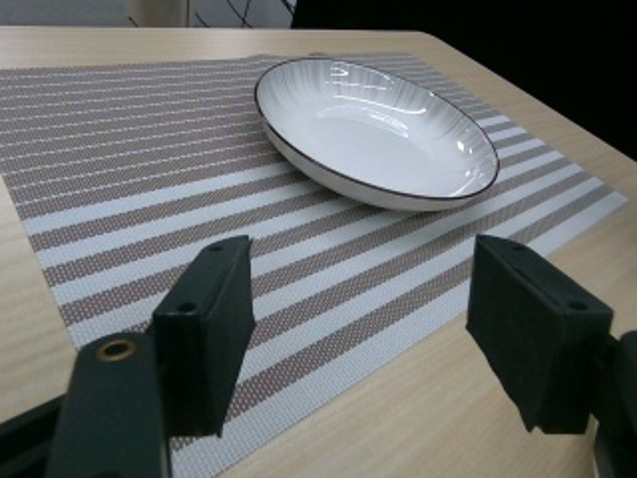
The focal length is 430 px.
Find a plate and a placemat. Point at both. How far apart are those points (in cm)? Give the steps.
Plate: at (375, 136), depth ≈ 35.2 cm
Placemat: at (144, 170), depth ≈ 25.7 cm
Gap across the image ≈ 15.4 cm
Depth gap = 35.2 - 25.7 = 9.5 cm
Straight-line distance = √(gap across the image² + depth gap²) = √(15.4² + 9.5²) = 18.1 cm
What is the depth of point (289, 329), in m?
0.204
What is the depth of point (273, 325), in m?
0.204
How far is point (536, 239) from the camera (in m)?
0.314
